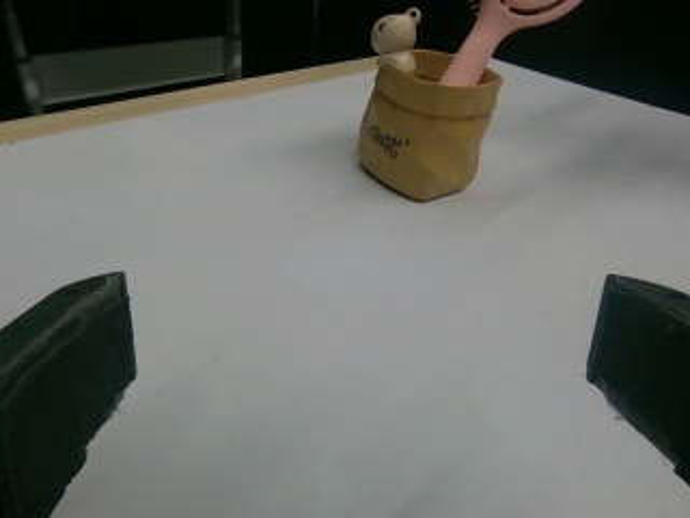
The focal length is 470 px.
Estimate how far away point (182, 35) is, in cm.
171.9
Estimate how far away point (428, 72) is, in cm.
32.5
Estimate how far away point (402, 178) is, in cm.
30.5
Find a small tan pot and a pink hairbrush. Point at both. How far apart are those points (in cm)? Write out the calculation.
Small tan pot: pixel (425, 121), depth: about 27.9 cm
Pink hairbrush: pixel (468, 61), depth: about 29.1 cm
Gap across the image: about 5.1 cm
Depth gap = 29.1 - 27.9 = 1.2 cm
Straight-line distance = sqrt(gap across the image^2 + depth gap^2) = sqrt(5.1^2 + 1.2^2) = 5.2 cm
